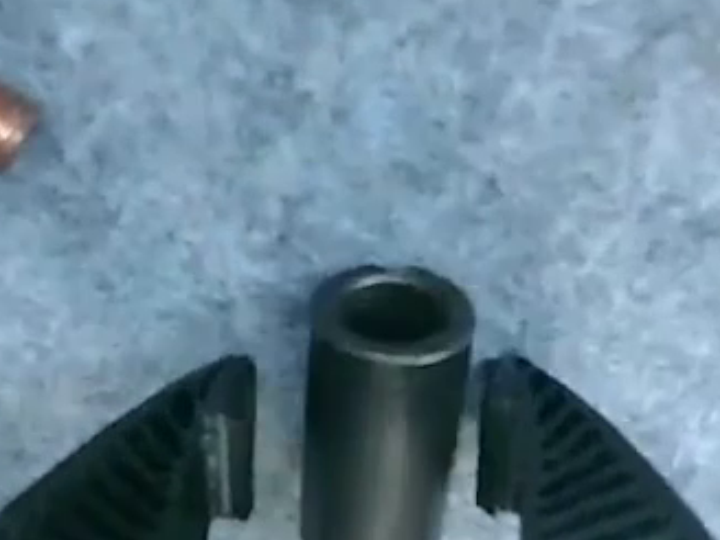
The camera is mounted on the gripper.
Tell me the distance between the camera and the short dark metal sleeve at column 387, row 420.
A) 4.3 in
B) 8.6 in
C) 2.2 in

A) 4.3 in

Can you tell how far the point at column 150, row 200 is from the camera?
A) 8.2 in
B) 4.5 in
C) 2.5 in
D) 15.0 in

B) 4.5 in

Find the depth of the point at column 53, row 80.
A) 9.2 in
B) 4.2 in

B) 4.2 in

